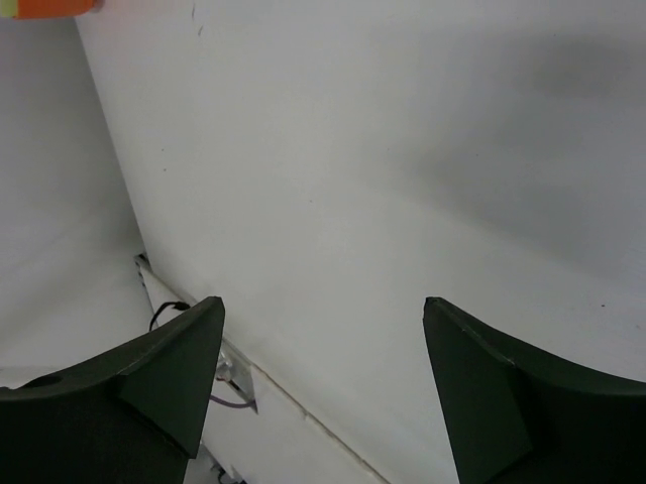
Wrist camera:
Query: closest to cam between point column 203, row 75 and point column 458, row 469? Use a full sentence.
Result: Out of point column 203, row 75 and point column 458, row 469, closest to the camera is point column 458, row 469.
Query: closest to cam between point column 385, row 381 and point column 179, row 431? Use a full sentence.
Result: Out of point column 385, row 381 and point column 179, row 431, closest to the camera is point column 179, row 431.
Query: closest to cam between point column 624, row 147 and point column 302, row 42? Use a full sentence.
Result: Out of point column 624, row 147 and point column 302, row 42, closest to the camera is point column 624, row 147.
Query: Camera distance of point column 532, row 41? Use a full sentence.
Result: Along the camera's viewing axis, point column 532, row 41 is 18.9 centimetres out.
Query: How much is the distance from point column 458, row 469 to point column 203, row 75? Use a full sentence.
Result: Going straight from point column 458, row 469 to point column 203, row 75 covers 41.0 centimetres.
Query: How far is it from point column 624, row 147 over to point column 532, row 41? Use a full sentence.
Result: As the crow flies, point column 624, row 147 to point column 532, row 41 is 6.6 centimetres.
